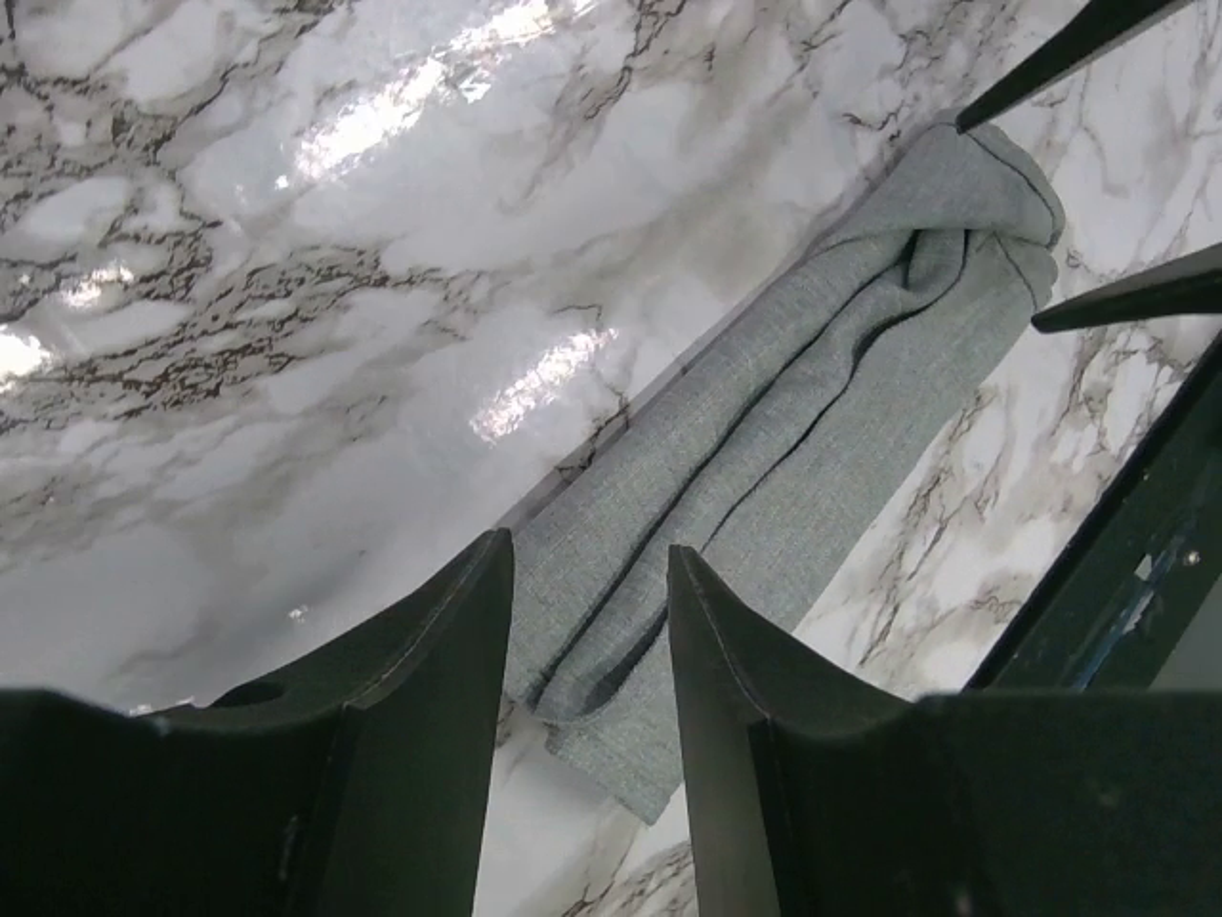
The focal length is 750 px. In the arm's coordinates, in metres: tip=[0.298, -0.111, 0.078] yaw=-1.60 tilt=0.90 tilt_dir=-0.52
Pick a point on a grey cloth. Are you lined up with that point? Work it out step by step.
Grey cloth: pixel (766, 459)
Where the gripper would land if it went straight down: (472, 513)
Error right in the picture ≈ 0.087 m
Error up in the picture ≈ 0.013 m
Picture right, in the arm's axes = (cos(yaw), sin(yaw)) = (cos(-1.60), sin(-1.60)) = (-0.029, -1.000)
Picture up, in the arm's axes = (-sin(yaw), cos(yaw)) = (1.000, -0.029)
Move = error right * picture right + error up * picture up = 0.087 * (-0.029, -1.000) + 0.013 * (1.000, -0.029) = (0.010, -0.087) m
Target = tip + move = (0.298, -0.111) + (0.010, -0.087) = (0.308, -0.198) m
Distance to move = sqrt(0.010^2 + (-0.087)^2) = 0.088 m
Lined up (within 0.02 m)? 0.088 >= 0.02, so no
